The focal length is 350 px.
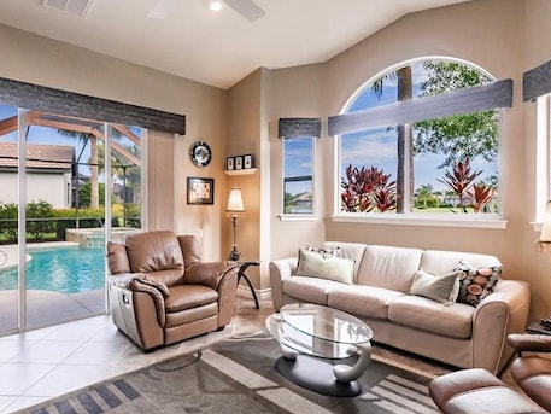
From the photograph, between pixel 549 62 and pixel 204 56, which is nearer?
pixel 549 62

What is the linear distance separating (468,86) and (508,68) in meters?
0.40

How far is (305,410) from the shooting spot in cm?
220

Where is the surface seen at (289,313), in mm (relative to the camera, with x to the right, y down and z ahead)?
(110, 917, 3003)

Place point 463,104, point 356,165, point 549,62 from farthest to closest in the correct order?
point 356,165 → point 463,104 → point 549,62

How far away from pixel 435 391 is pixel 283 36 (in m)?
3.79

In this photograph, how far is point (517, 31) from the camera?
11.3 feet

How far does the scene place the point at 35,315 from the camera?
3515mm

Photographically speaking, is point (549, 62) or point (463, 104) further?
point (463, 104)

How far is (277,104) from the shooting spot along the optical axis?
15.8ft

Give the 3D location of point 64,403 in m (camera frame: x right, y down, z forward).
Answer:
(-1.38, 1.29, 2.12)

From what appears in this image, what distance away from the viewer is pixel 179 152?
15.1 ft

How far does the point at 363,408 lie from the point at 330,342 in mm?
432

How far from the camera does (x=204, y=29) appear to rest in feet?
12.3

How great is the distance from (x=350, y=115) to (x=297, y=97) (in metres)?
0.79

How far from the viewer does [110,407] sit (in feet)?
6.95

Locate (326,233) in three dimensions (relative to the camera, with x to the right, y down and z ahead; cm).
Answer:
(67, 36, 482)

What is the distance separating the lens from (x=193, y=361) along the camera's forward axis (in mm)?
2817

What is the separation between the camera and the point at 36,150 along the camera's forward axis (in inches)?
135

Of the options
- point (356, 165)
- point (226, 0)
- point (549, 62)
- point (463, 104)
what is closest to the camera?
point (226, 0)

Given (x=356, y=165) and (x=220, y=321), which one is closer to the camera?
(x=220, y=321)

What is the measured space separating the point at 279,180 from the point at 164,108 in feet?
5.96

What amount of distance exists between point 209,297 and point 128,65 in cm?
293
